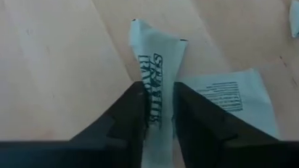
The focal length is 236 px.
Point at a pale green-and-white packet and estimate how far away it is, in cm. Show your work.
Position in the image: (154, 74)
Edge pixels: (143, 158), (159, 30)
Apparent span = √((159 − 143)² + (158 − 30)²) = 129 px
Actual span ≈ 5.9 cm
Depth = focal length × actual span / apparent span = 236 × 5.9 / 129 = 10.8 cm
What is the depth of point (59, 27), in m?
0.12
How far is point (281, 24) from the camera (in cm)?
12.1
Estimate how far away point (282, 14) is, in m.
0.12
